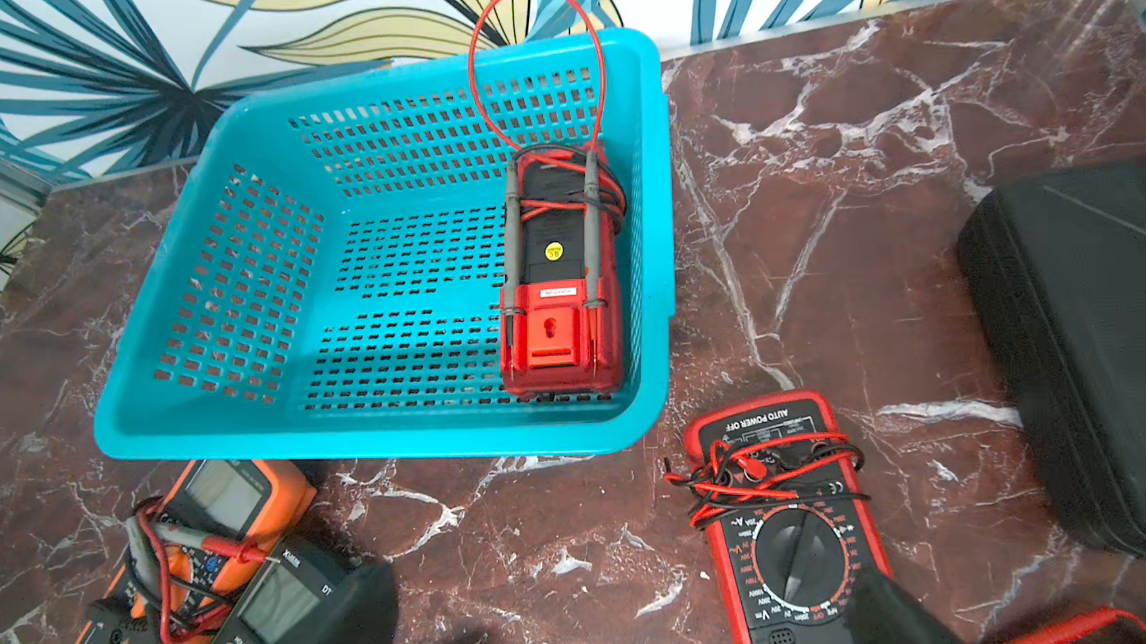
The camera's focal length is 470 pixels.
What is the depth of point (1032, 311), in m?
0.252
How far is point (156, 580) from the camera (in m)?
0.297
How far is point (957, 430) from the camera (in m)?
0.286
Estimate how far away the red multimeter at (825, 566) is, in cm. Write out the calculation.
Actual span ~ 8.6 cm
Endpoints: (725, 601), (881, 547)
Span in the image = sqrt((881 - 725)**2 + (601 - 547)**2) = 165 px
Distance from the camera = focal length * actual span / span in the image = 470 * 8.6 / 165 = 24.5 cm
